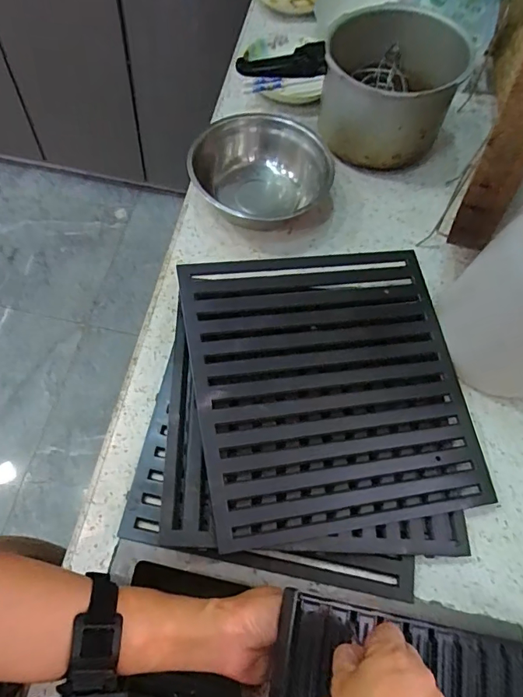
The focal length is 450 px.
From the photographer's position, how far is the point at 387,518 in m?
0.506

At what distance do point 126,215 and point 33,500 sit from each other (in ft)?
3.424

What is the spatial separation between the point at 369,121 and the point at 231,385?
48.6 centimetres

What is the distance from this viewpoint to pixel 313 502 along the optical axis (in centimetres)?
49.5

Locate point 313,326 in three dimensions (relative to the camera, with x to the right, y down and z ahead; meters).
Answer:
(0.065, -0.027, 0.587)

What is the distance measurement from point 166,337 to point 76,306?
3.426 feet

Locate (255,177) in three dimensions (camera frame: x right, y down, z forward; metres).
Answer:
(-0.012, -0.285, 0.782)

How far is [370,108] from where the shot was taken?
0.720 meters

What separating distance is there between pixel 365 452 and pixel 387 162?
510 millimetres

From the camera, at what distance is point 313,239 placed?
2.387ft

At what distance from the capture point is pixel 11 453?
1.271 m

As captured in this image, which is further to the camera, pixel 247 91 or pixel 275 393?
pixel 247 91

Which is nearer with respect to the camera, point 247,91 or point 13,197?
point 247,91

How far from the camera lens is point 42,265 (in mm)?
1565

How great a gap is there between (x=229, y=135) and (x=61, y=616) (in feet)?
2.324

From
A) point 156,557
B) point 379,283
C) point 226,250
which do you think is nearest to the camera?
point 156,557

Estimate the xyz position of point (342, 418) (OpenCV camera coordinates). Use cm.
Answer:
(9.6, 8.4, 54.3)

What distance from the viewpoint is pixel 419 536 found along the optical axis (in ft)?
1.671

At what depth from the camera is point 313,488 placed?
501 mm

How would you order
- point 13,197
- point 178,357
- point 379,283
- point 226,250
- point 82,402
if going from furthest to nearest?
point 13,197 > point 82,402 > point 226,250 > point 379,283 > point 178,357

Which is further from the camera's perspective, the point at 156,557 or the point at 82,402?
the point at 82,402

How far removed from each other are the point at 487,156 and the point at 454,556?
16.57 inches

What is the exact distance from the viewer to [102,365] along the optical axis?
1407 millimetres
